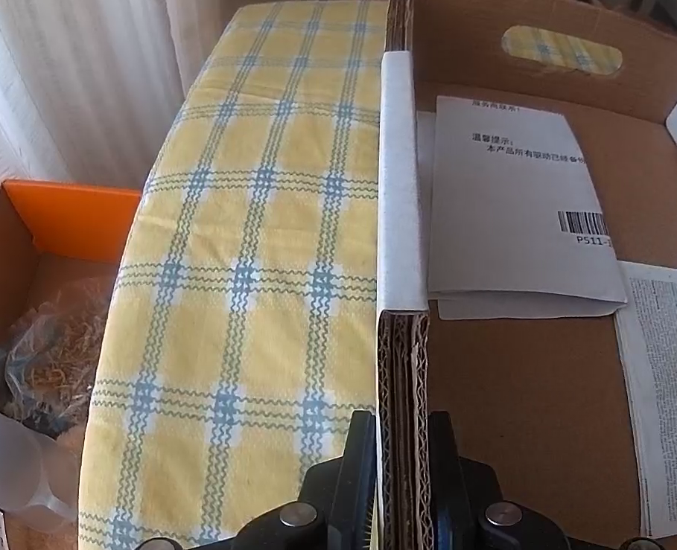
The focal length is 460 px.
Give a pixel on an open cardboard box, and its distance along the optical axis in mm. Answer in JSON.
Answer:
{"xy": [552, 352], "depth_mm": 140}

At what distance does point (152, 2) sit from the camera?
278mm

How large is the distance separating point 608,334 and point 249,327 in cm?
12.6

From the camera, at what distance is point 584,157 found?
192mm

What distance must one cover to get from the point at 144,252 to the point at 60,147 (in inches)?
10.03

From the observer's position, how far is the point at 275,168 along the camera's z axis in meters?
0.19

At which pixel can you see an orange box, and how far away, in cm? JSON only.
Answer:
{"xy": [30, 218], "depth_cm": 28.9}

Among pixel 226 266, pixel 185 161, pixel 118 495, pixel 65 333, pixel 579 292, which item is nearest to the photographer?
pixel 118 495

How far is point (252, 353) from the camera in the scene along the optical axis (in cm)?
15.0

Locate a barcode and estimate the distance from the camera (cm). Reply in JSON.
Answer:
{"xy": [585, 224], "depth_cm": 16.2}

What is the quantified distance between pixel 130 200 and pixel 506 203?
21.8 centimetres

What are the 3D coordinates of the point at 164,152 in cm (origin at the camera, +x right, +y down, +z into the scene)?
(-8.4, -5.9, 20.4)

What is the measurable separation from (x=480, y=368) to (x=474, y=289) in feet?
0.09

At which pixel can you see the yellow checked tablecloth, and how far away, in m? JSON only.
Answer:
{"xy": [254, 248], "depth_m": 0.171}

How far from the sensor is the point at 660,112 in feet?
0.68

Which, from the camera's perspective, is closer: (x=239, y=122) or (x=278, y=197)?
(x=278, y=197)

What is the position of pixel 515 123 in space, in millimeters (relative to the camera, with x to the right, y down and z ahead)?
(78, -70, 191)

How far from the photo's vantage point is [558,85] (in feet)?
0.69

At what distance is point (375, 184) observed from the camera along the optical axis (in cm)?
18.5

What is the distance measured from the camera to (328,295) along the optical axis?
16.0 centimetres

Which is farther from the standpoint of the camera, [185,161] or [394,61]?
[185,161]
